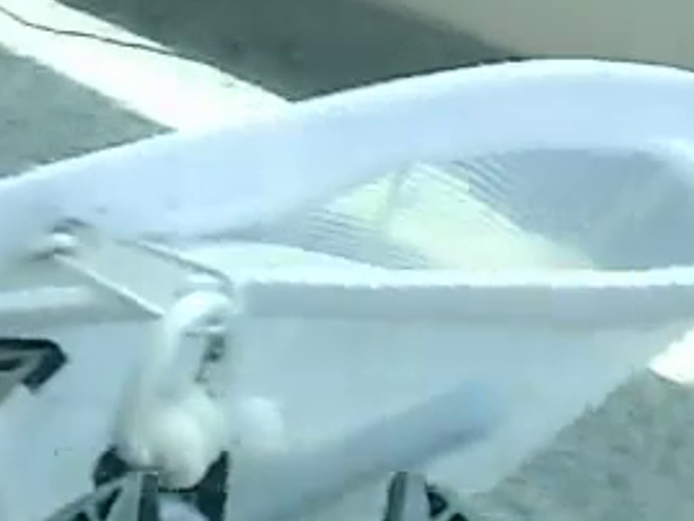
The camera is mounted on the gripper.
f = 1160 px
Weighing the spot at (19,133) against the spot at (97,206) for camera distance, the nearer is the spot at (97,206).
The actual distance between the spot at (244,97) and the spot at (270,167) is close to 33.5cm.
The camera sees the spot at (270,167) at a depth of 15.3cm.
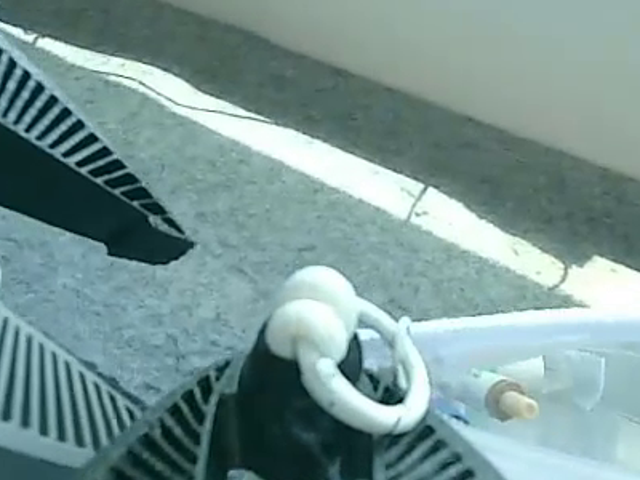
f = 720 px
Weighing the spot at (258,306) against the spot at (245,180) for camera distance, the nearer is the spot at (258,306).
The actual distance between the spot at (239,320) and the spot at (42,20) is close to 35.0cm.
The camera sees the spot at (239,320) at a depth of 35.2cm.
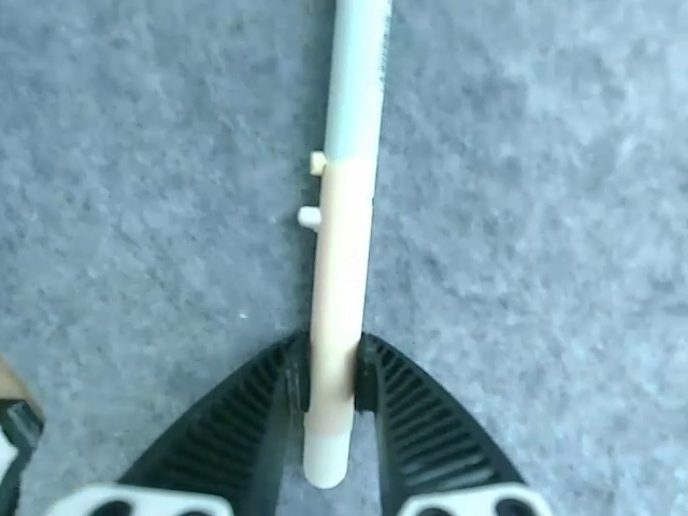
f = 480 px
The actual distance between the spot at (552,442) and the spot at (90,243) is close to 12.6cm.
The camera sees the spot at (143,70) at a depth of 11.3cm.
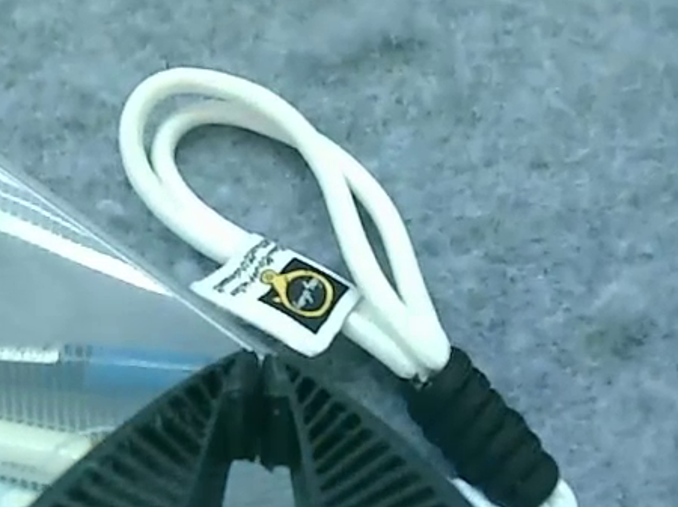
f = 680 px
The actual distance between the spot at (607,197) and the spot at (540,418) is close to 5.2cm.
The camera sees the spot at (601,157) at a depth of 15.8cm.
